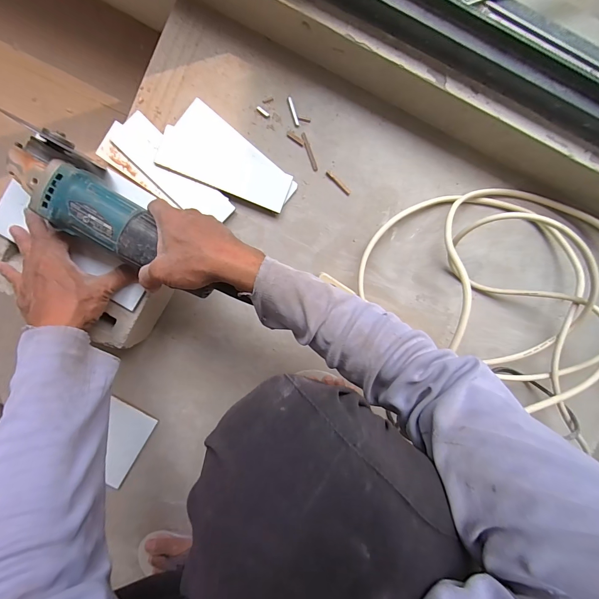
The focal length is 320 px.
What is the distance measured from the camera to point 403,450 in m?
0.190

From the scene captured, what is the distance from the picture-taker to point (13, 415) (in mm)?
272

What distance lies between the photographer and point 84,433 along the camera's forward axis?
30.7 cm

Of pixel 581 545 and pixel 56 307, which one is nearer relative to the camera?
pixel 581 545

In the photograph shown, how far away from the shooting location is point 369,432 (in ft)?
0.572

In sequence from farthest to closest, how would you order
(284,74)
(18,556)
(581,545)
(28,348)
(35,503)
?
(284,74)
(28,348)
(35,503)
(18,556)
(581,545)

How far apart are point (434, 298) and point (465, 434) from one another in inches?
12.97

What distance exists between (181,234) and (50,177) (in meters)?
0.152

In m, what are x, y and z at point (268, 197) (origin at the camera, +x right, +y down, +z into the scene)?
(-0.047, -0.156, 0.486)

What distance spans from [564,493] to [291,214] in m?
0.434

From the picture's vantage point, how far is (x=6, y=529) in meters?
0.231

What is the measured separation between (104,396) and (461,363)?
0.362 meters

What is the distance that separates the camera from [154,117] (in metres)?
0.479

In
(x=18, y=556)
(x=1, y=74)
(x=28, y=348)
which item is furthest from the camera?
(x=1, y=74)

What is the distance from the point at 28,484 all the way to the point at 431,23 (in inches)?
23.78

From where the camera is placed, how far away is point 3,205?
1.262 feet

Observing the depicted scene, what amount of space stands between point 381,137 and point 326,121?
8.8cm

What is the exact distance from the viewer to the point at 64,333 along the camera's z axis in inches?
12.32

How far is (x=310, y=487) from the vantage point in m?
0.141

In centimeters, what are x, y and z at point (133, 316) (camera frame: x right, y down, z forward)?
(-21.5, 2.2, 41.3)

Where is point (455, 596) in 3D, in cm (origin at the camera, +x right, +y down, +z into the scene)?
(7.5, 14.4, 15.6)

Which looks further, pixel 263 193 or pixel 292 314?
pixel 263 193

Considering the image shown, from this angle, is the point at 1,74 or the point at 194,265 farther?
the point at 1,74
